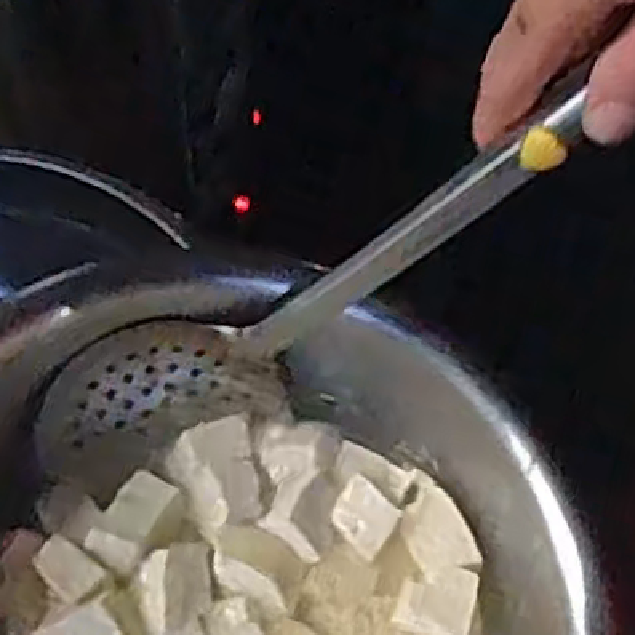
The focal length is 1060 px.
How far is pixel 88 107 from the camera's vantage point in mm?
1050

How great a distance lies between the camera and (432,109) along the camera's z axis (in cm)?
116.2

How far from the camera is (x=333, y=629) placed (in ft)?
1.503

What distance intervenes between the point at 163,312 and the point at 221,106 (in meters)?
0.684

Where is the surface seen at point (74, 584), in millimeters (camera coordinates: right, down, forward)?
(-103, 113, 449)

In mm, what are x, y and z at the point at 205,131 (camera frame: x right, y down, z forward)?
(-121, -200, 1129)

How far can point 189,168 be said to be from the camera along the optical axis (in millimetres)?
1152

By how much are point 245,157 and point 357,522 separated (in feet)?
2.471

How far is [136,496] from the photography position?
472 mm

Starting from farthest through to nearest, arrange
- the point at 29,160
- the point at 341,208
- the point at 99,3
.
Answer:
1. the point at 341,208
2. the point at 99,3
3. the point at 29,160

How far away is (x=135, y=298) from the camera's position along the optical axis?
46.3 centimetres

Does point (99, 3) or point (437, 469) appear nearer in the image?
point (437, 469)

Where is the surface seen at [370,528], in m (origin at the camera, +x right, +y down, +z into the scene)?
(0.023, 0.093, 0.470)

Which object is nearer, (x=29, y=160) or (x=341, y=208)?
(x=29, y=160)

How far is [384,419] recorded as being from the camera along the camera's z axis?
0.499 meters

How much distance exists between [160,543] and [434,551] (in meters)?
0.120

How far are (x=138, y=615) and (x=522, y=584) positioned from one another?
0.166 m

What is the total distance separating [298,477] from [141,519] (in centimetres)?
7.2

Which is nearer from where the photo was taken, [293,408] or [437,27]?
[293,408]

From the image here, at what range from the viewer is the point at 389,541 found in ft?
1.553

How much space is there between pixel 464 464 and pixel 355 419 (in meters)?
0.055

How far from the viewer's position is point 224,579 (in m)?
0.461

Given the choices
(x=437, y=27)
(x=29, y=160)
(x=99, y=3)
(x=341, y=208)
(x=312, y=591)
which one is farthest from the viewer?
(x=341, y=208)
